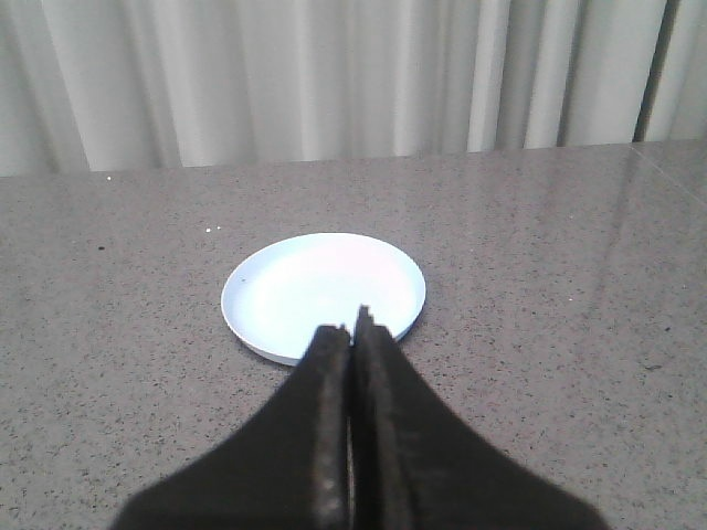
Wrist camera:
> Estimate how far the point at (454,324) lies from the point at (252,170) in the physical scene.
Estimated: 16 in.
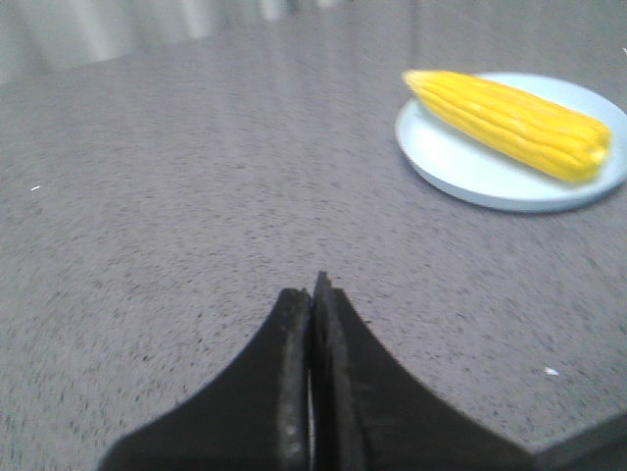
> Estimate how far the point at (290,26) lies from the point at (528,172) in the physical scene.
Estimated: 17 in.
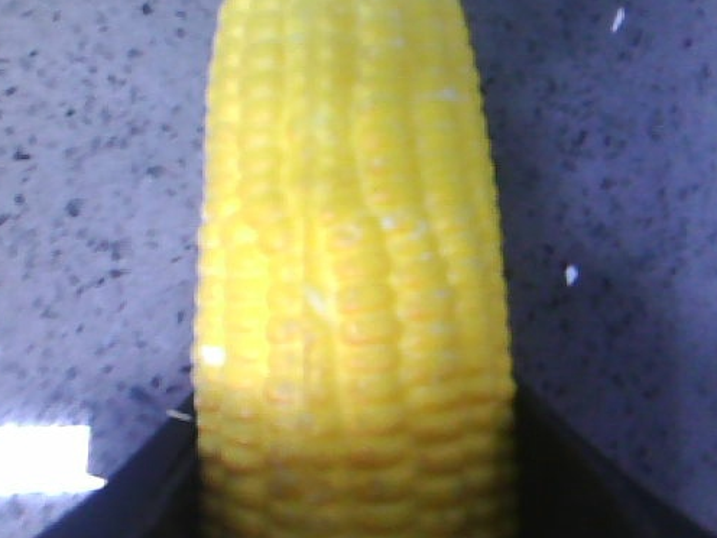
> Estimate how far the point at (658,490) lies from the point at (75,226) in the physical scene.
Estimated: 5 in.
